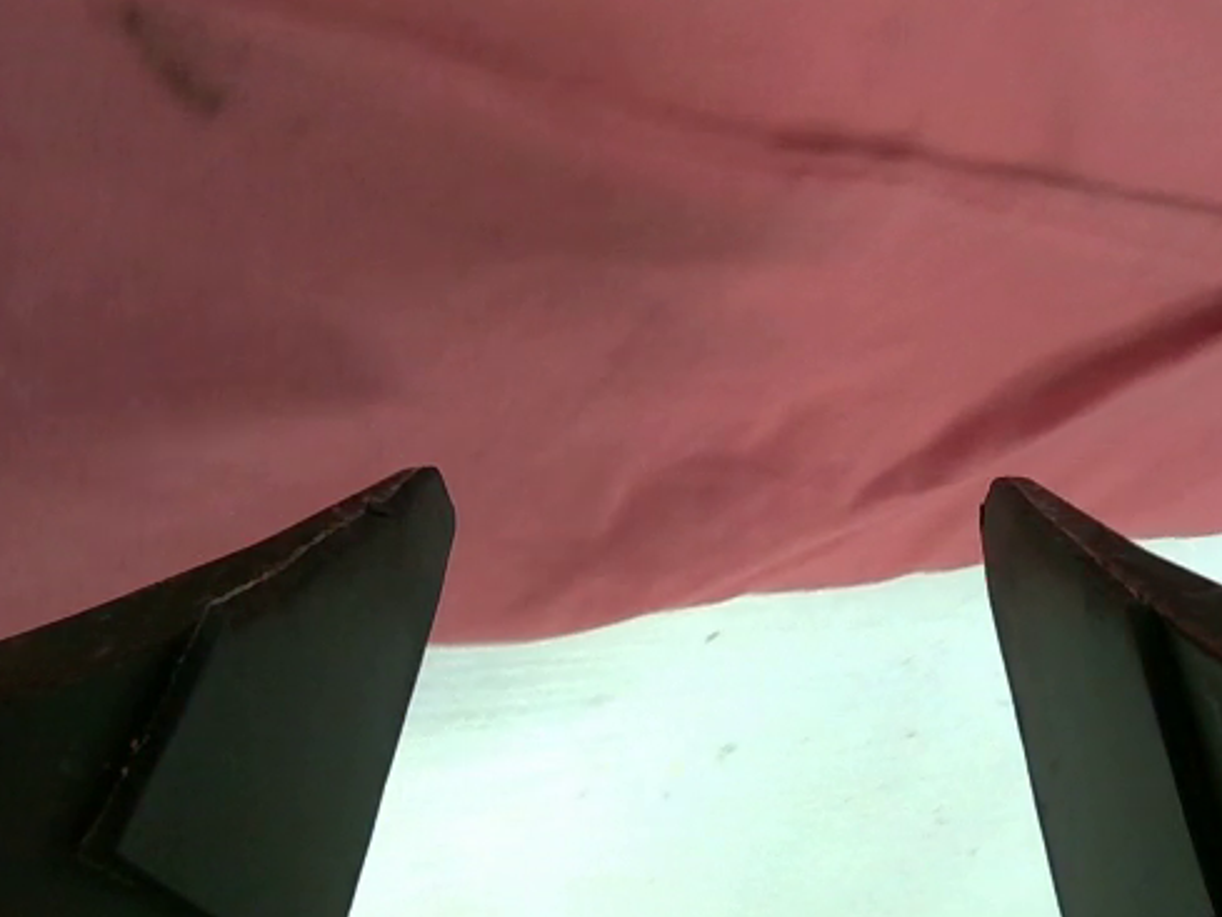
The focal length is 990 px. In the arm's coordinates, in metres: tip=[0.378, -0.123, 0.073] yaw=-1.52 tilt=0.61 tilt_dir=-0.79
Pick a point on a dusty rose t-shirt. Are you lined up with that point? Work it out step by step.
Dusty rose t-shirt: at (723, 166)
Where the gripper would land if it went straight down: (607, 372)
Error right in the picture ≈ 0.024 m
Error up in the picture ≈ 0.037 m
Picture right, in the arm's axes = (cos(yaw), sin(yaw)) = (cos(-1.52), sin(-1.52)) = (0.051, -0.999)
Picture up, in the arm's axes = (-sin(yaw), cos(yaw)) = (0.999, 0.051)
Move = error right · picture right + error up · picture up = 0.024 · (0.051, -0.999) + 0.037 · (0.999, 0.051) = (0.038, -0.022) m
Goal = tip + move = (0.378, -0.123) + (0.038, -0.022) = (0.416, -0.145) m
Length of the move = √(0.038² + (-0.022)²) = 0.044 m
Lined up (within 0.02 m)? 0.044 ≥ 0.02, so no
